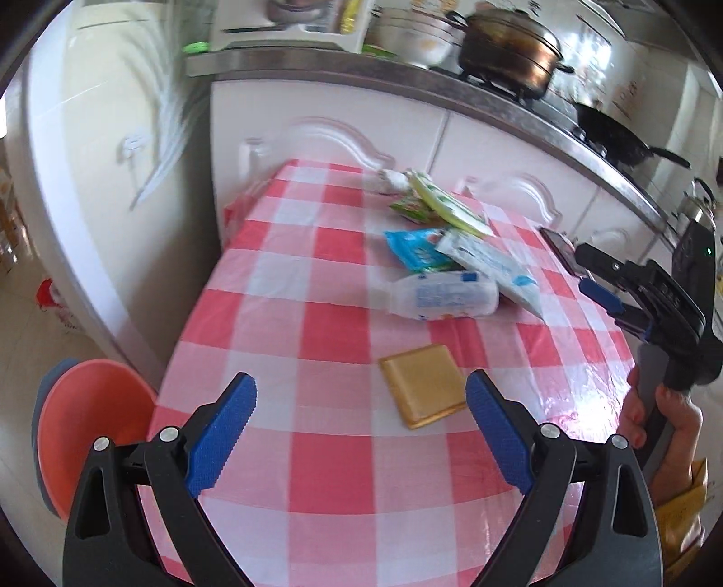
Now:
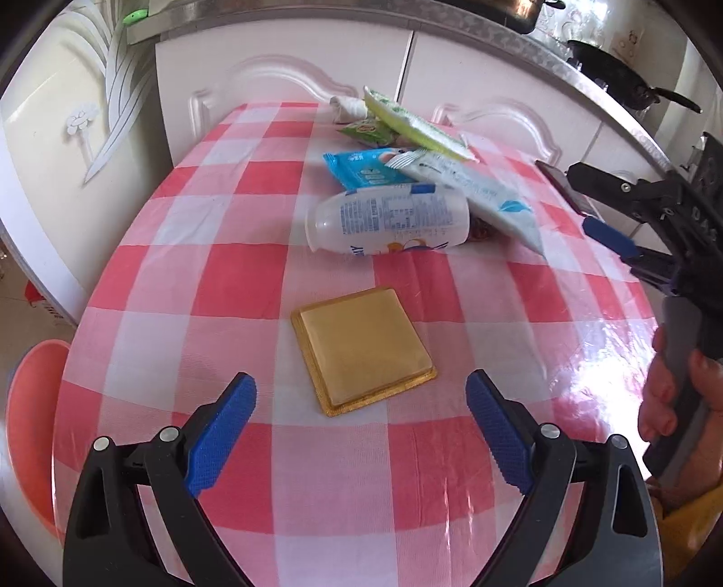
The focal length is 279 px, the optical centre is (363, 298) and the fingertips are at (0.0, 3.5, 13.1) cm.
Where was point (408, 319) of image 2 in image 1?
[456, 366]
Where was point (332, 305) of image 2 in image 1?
[408, 356]
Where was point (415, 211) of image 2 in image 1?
[465, 294]
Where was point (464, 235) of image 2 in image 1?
[493, 309]
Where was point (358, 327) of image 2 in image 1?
[427, 371]
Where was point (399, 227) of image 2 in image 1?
[453, 305]
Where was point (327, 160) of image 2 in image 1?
[387, 237]
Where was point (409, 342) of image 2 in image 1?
[457, 381]
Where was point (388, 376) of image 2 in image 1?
[445, 403]
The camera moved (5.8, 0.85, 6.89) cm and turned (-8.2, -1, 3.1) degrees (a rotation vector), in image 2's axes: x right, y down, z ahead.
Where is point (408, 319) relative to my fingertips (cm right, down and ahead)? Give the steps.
Match in image 1: (456, 366)
Lens distortion: too large to triangulate
Depth by eye ~ 15.3 cm
Right of the camera = (x - centre x) * depth / focal length = (408 - 363) * 15.3 / 279 = 2.5 cm
Down from the camera = (y - centre y) * depth / focal length = (319 - 298) * 15.3 / 279 = 1.2 cm
Offset = (right, down, depth) - fingertips = (2.5, 1.2, 15.3) - (0.0, 3.5, 13.1) = (2.5, -2.3, 2.2) cm
Is that point where the fingertips would close? no
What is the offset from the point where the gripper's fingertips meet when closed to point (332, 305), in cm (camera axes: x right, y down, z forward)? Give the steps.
Match in image 1: (408, 356)
Lens distortion: small
Corrected for the turn = (408, 356) rotated by (8.2, 1, -3.1) degrees = (414, 313)
Shift in x = 414 - 332 = 82 px
Pixels from centre = 414 - 363 = 51 px
Depth = (focal length * move right - pixels from centre * move ahead) / shift = (279 * 5.8 - 51 * 6.89) / 82 = (1618.2 - 351.39) / 82 = 1266.81 / 82 = 15.4 cm
Right of the camera = (x - centre x) * depth / focal length = (332 - 363) * 15.4 / 279 = -1.7 cm
Down from the camera = (y - centre y) * depth / focal length = (305 - 298) * 15.4 / 279 = 0.4 cm
Offset = (right, down, depth) - fingertips = (-1.7, 0.4, 15.4) - (0.0, 3.5, 13.1) = (-1.7, -3.1, 2.3) cm
Is that point where the fingertips would close? no
